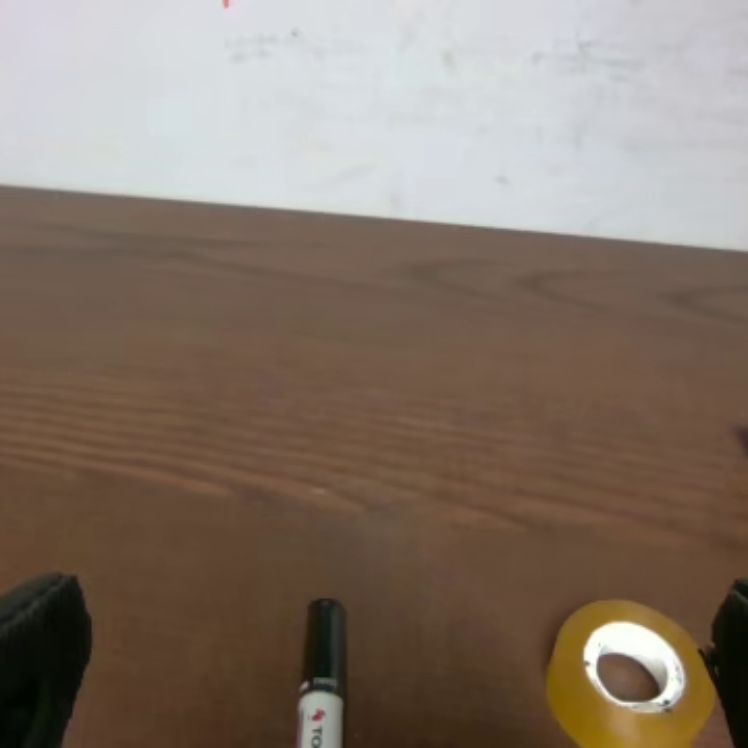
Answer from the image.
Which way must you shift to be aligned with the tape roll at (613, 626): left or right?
right

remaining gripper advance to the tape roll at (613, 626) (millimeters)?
115

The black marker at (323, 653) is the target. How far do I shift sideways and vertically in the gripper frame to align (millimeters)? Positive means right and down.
(-26, 124)

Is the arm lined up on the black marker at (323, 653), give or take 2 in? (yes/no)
No.

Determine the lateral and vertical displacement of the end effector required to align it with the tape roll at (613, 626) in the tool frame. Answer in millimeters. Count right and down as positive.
(82, 123)

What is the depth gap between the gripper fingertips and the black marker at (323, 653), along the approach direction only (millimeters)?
103

